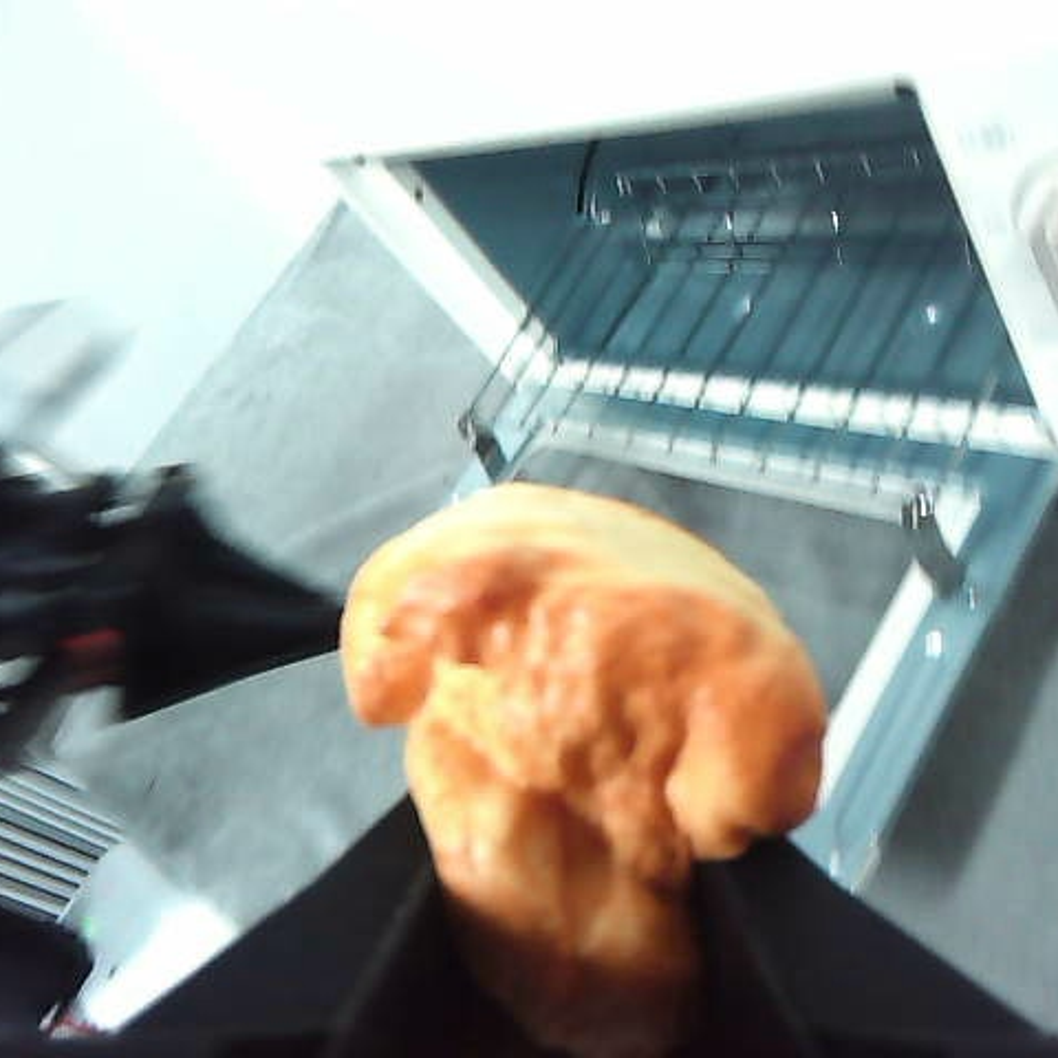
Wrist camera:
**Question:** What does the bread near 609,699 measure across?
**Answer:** 3.7 cm

